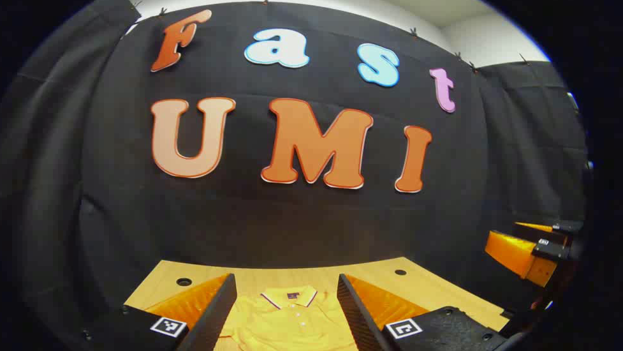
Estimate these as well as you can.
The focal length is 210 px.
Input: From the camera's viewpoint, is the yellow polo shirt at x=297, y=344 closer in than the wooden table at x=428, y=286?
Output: Yes.
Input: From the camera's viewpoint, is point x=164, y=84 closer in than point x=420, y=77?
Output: Yes.
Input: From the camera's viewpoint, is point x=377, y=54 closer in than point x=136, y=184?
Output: No.
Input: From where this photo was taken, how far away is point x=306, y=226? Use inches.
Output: 28.0 inches.
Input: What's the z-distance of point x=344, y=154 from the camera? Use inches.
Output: 27.4 inches.
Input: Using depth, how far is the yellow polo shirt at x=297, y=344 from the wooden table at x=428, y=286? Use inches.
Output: 20.7 inches.
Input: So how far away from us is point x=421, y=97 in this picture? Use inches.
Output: 29.0 inches.
